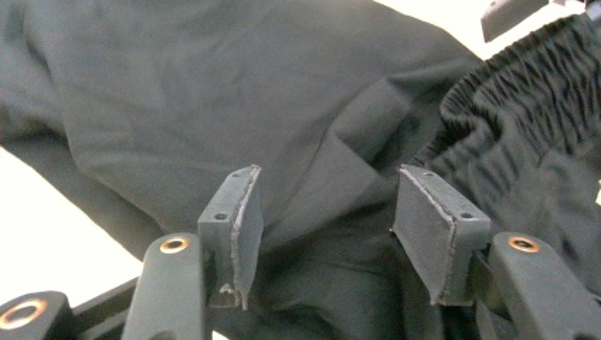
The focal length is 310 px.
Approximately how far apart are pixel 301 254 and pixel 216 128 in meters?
0.087

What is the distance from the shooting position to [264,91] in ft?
0.627

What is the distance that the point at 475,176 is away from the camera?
6.13 inches

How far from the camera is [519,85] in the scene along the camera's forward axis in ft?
0.601

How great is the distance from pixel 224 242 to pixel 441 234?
5.0 centimetres

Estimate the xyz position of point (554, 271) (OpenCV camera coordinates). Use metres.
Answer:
(0.048, 0.019, 0.058)

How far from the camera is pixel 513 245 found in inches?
2.52

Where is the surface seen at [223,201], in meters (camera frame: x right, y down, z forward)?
(-0.020, 0.008, 0.079)

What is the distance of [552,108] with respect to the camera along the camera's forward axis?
0.605ft

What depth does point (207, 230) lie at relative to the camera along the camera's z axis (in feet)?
0.228

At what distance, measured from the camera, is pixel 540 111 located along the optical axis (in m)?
0.184

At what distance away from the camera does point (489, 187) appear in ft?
0.512

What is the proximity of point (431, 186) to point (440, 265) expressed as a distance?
0.022 metres

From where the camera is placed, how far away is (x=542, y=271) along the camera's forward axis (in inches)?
2.26

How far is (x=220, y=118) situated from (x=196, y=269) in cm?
12.9

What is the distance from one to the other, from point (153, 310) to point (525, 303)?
0.061 metres

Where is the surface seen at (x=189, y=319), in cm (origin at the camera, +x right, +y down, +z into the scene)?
(-1.8, 2.4, 4.9)
